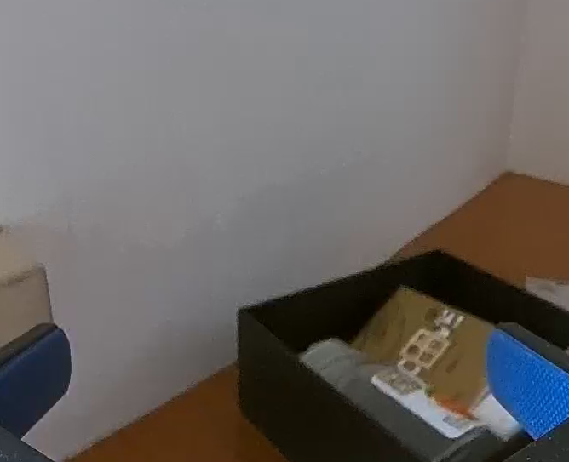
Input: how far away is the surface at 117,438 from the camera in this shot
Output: The camera is 27.4 cm from the surface at 117,438.
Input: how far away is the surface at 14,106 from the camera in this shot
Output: The camera is 19.3 cm from the surface at 14,106.
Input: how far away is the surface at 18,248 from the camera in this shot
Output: The camera is 18.6 cm from the surface at 18,248.
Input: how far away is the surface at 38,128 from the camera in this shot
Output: The camera is 20.4 cm from the surface at 38,128.
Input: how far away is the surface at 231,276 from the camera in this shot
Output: The camera is 31.8 cm from the surface at 231,276.
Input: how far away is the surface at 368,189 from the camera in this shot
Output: The camera is 41.2 cm from the surface at 368,189.
